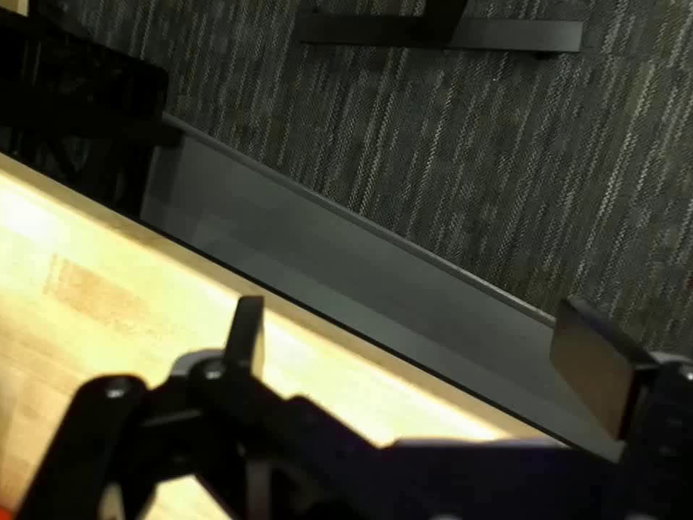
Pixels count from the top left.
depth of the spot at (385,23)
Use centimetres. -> 117.5
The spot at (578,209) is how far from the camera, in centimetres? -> 121.9
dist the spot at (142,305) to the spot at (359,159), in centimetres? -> 100.6
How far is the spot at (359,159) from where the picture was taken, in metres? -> 1.257
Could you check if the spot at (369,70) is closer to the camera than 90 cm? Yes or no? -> No.
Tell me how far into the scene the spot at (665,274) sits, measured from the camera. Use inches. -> 47.7
